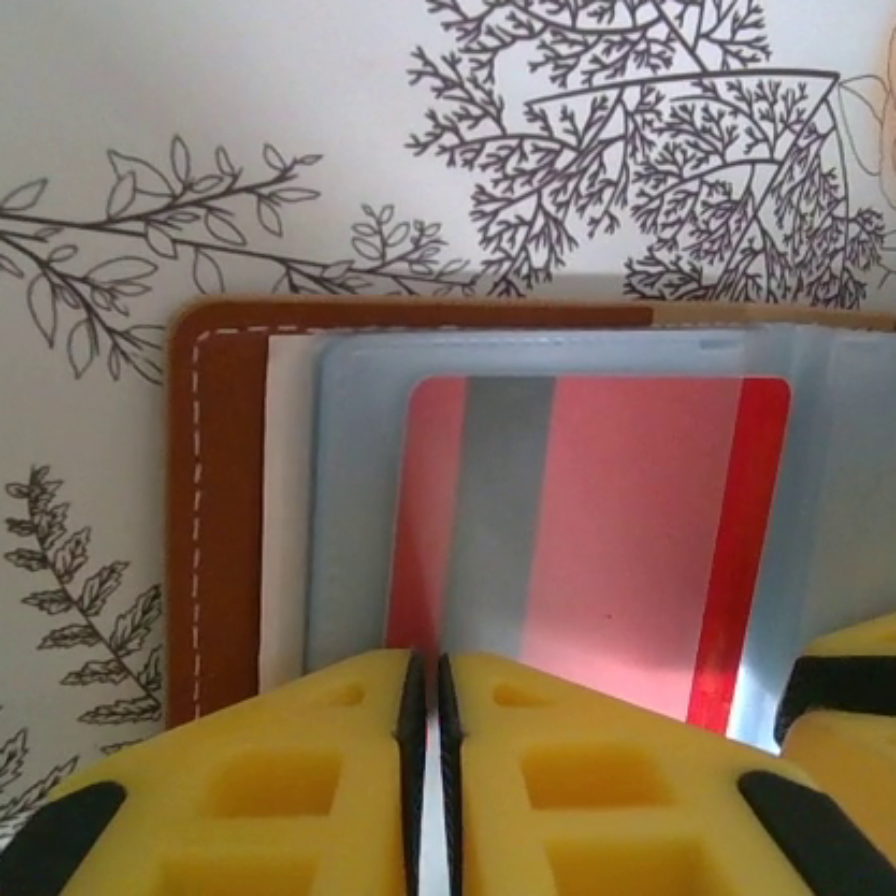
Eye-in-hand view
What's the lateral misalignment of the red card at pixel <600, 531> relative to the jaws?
Right by 0.8in
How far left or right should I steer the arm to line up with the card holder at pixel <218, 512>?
Left by 0.8in
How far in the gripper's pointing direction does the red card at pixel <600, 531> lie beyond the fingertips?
0.5in
